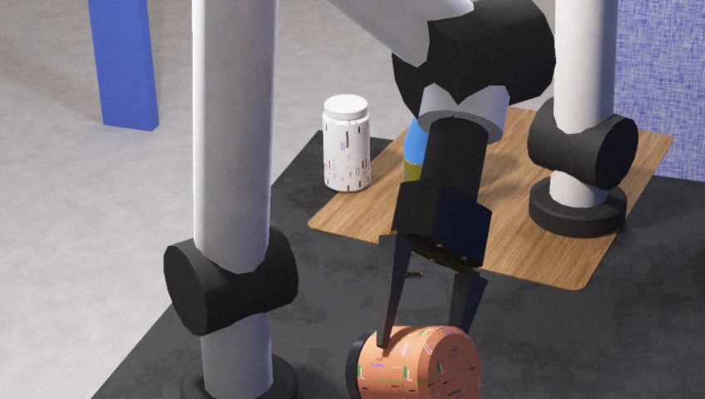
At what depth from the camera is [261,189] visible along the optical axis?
48.60 inches

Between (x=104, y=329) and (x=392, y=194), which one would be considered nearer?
(x=392, y=194)

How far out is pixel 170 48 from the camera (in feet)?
13.475

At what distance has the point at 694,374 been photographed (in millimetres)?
1455

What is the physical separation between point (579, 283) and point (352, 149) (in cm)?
40.8

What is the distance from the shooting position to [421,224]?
103.4cm

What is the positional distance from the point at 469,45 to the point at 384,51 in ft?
9.857

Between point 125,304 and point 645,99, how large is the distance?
4.417 feet

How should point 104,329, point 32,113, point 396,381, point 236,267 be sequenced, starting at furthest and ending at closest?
1. point 32,113
2. point 104,329
3. point 236,267
4. point 396,381

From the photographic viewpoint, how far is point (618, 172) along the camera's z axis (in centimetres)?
172.0

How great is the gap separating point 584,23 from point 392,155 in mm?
474

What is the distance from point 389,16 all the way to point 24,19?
11.662ft

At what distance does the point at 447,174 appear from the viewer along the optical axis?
1065 mm

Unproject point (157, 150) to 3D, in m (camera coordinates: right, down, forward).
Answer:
(-0.549, -0.139, 3.430)

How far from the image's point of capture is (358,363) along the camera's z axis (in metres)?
1.030

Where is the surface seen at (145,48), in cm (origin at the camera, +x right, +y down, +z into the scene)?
(-58.2, -42.4, 341.8)

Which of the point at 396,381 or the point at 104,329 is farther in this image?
the point at 104,329

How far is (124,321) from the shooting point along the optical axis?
268.3cm

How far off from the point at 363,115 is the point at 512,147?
30.4cm

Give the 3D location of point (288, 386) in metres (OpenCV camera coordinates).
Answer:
(-0.073, 0.214, 1.389)

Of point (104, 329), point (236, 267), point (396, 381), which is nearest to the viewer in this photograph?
point (396, 381)

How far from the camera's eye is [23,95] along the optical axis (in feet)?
12.412

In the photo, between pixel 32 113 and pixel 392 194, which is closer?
pixel 392 194
